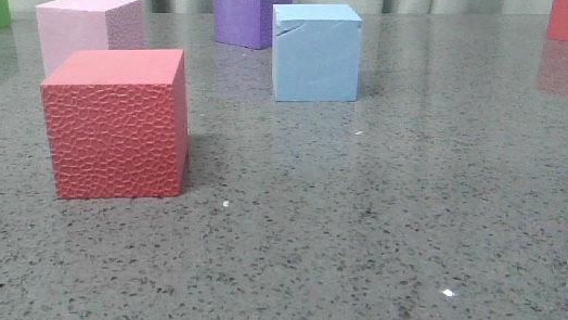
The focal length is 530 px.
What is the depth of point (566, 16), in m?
0.550
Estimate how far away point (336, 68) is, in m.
0.381
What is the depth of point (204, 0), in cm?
72.8
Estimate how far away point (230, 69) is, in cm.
55.9
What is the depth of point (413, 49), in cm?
71.0
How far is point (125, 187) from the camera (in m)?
0.262
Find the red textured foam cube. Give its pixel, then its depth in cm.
(114, 119), 24.9 cm
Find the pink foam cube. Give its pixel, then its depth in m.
(66, 24), 0.414 m
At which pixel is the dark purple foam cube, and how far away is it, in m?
(242, 8), 0.523 m
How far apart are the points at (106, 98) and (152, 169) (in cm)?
4.1
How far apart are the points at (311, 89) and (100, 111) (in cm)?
18.3
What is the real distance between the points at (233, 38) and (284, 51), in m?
0.175
